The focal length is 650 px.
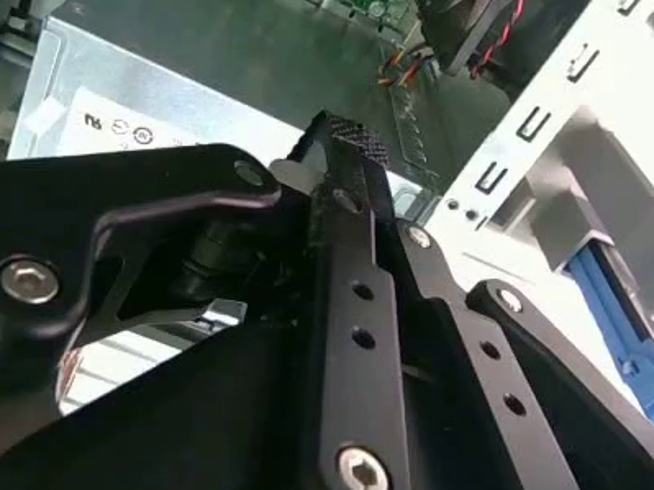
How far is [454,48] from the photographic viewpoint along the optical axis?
0.678 feet

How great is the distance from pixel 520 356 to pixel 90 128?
16.3 centimetres

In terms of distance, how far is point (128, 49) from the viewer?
0.655 ft

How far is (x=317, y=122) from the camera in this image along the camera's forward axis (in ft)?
0.529

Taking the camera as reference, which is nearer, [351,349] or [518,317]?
[351,349]

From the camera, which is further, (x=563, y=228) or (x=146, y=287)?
(x=563, y=228)

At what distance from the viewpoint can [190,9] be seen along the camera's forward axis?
249 mm

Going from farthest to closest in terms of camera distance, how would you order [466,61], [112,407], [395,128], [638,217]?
1. [638,217]
2. [395,128]
3. [466,61]
4. [112,407]

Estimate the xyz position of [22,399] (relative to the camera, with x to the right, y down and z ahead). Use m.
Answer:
(-0.032, 0.016, 0.069)

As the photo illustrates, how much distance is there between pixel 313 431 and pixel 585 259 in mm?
349

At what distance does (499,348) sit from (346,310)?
0.025m

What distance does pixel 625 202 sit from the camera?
0.332m

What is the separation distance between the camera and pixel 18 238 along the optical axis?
0.074 m

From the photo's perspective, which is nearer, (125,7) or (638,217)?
(125,7)

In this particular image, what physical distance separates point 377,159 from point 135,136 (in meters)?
0.101

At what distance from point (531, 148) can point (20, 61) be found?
285mm

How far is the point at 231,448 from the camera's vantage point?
71 millimetres

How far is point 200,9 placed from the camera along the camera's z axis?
9.95 inches

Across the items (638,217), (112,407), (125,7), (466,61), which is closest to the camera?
(112,407)

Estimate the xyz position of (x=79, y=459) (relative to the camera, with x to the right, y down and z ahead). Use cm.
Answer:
(-2.3, 2.0, 6.1)

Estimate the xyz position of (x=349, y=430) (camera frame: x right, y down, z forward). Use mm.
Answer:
(2, 19, 69)

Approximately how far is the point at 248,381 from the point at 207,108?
14.7 cm

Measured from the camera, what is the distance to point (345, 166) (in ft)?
0.459
